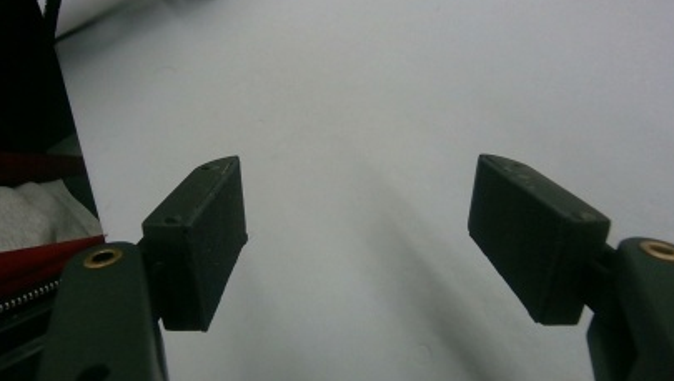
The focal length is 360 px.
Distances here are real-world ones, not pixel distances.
how far is it the point at (656, 42) to the point at (651, 67)
approximately 18 mm
What's the spatial distance between the point at (538, 127) and the point at (157, 75)?
approximately 264 mm
How far is the point at (401, 100) away from the point at (485, 77)?
approximately 46 mm
